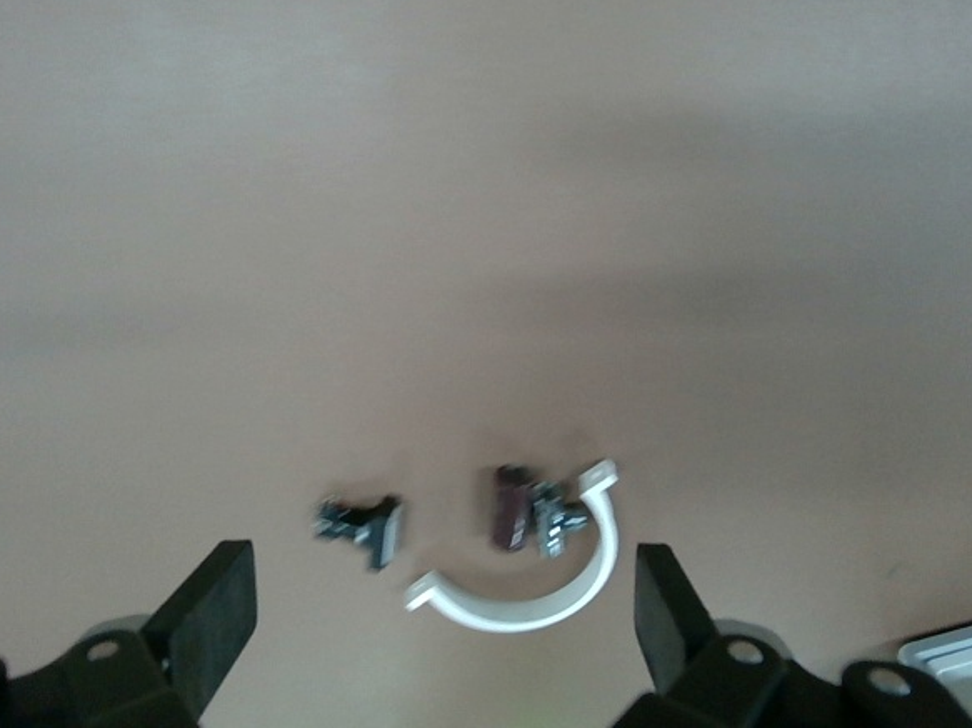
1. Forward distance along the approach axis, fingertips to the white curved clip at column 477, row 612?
34.6 cm
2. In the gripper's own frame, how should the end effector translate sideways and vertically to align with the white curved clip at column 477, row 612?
0.3 cm to the right and 19.5 cm down
